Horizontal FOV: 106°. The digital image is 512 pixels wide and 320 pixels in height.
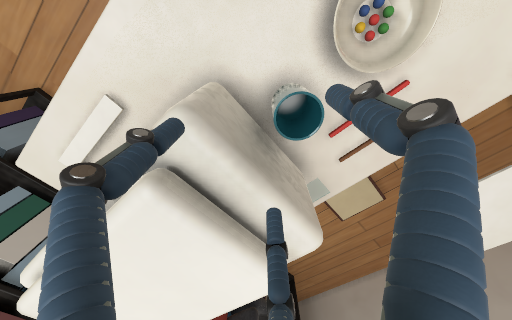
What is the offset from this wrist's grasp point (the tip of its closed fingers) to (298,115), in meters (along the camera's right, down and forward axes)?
(0.084, -0.085, 0.235)

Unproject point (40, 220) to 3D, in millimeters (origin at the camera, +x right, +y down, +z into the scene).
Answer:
(-905, 254, 816)

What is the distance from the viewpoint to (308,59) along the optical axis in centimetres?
35.6

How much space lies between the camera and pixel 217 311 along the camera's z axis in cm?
29.7

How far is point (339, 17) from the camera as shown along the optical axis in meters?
0.309

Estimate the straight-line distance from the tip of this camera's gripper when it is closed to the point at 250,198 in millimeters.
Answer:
101

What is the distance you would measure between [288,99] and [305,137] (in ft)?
0.344

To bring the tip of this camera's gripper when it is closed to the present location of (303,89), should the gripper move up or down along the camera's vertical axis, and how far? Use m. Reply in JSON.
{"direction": "up", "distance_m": 0.104}

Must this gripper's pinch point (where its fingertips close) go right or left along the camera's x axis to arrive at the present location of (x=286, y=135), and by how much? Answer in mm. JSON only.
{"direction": "right", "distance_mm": 48}

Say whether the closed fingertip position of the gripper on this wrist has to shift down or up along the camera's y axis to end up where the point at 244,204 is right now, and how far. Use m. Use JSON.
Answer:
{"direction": "down", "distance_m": 0.065}

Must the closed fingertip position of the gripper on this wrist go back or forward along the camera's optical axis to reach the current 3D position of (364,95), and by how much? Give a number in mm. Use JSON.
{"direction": "back", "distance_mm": 71}

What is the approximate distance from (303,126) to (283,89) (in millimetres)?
75

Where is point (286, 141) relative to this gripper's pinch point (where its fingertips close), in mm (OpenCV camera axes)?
(65, -35, 271)

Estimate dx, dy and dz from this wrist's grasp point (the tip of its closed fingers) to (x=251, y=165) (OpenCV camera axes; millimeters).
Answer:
(-9, 14, 79)

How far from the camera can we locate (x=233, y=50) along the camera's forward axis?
351mm

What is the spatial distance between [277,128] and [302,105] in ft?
0.366

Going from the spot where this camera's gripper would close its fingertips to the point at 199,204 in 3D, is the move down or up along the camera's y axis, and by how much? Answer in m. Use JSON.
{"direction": "down", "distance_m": 0.057}

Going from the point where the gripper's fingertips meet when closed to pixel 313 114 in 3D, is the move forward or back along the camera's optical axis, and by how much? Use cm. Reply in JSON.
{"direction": "forward", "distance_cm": 18.0}

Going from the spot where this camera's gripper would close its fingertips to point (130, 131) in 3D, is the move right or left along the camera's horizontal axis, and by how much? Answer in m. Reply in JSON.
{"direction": "left", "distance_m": 0.078}

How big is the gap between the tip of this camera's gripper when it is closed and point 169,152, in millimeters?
113
